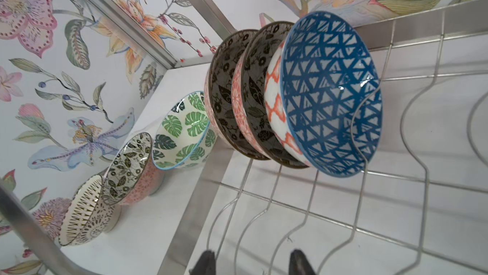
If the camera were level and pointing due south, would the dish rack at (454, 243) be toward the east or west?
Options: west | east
west

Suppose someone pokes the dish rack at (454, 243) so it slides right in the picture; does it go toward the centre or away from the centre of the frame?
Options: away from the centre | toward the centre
away from the centre

